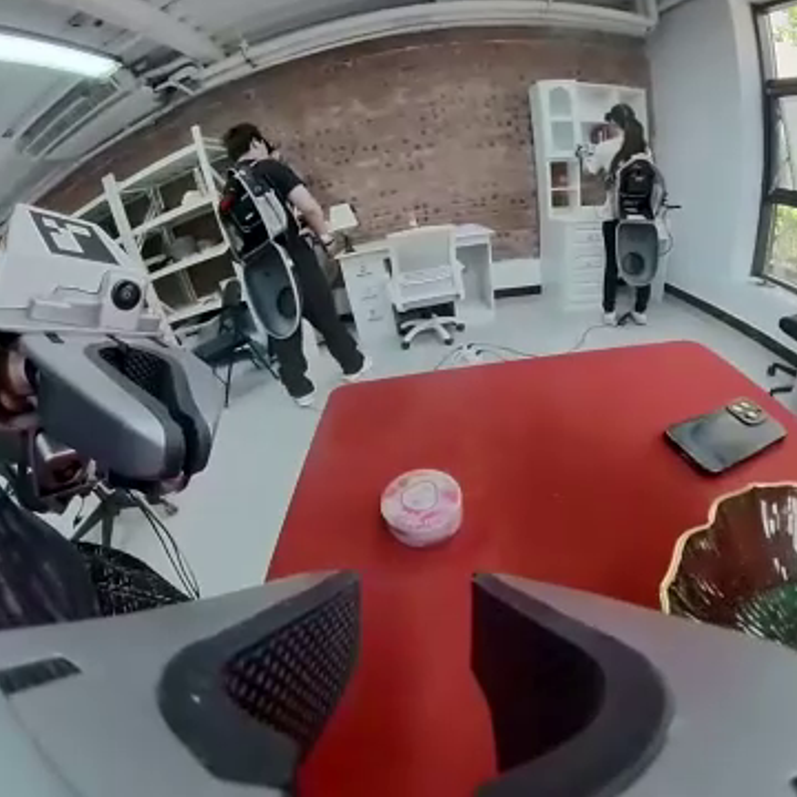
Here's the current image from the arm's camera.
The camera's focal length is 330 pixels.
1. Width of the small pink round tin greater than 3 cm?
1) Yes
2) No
1
